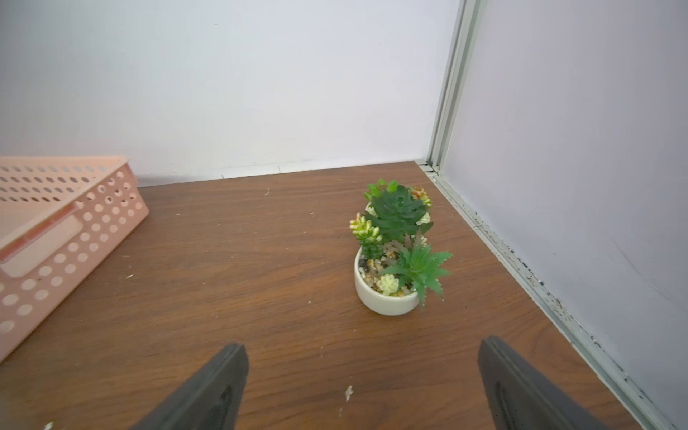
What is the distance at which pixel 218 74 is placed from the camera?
0.380 metres

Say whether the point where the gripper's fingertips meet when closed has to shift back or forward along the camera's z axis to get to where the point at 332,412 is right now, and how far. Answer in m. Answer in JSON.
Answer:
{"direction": "forward", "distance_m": 0.103}

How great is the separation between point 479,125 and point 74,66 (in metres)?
0.633

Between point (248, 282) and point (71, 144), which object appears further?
point (71, 144)

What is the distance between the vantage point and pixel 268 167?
489mm

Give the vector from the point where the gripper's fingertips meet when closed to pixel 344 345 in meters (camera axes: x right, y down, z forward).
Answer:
(-0.007, 0.068, 0.143)

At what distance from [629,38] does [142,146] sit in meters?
0.650

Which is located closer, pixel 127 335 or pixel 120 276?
pixel 127 335

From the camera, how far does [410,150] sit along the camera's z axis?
1.811 ft

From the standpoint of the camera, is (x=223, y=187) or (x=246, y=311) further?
(x=223, y=187)

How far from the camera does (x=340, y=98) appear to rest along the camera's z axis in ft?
1.466

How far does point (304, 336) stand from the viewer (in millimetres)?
244

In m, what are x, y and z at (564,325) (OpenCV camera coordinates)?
(0.258, 0.123, 0.292)

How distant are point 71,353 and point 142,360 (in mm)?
73

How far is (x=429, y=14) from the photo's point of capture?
0.416 metres

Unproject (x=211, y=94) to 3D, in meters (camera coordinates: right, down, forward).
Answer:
(-0.227, -0.186, 0.391)

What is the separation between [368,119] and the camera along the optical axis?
1.591 feet

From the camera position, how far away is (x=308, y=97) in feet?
1.410

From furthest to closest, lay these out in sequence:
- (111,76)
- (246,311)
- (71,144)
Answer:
(71,144)
(111,76)
(246,311)

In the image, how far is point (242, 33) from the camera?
0.361 meters

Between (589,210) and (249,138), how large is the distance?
509 mm

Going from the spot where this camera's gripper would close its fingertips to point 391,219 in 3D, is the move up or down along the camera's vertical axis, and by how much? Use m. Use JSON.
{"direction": "up", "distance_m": 0.048}

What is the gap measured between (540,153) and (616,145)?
0.291ft

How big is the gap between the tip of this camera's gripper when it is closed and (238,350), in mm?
43

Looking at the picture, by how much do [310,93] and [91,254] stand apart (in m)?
0.369

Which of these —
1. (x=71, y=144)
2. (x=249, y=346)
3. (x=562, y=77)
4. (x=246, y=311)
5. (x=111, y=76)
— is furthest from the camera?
(x=71, y=144)

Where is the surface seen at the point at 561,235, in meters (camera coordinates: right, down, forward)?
(0.277, 0.023, 0.317)
